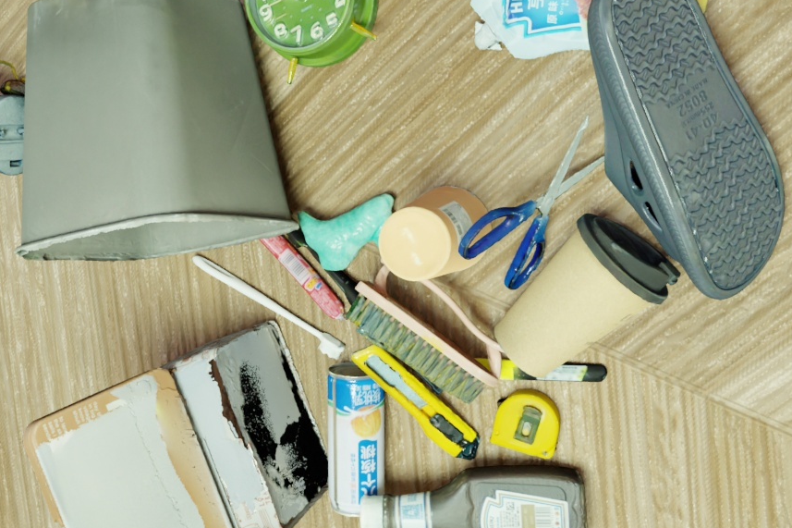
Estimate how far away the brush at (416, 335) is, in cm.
73.9
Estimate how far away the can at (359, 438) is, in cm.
79.5
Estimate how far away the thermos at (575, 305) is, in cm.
69.9
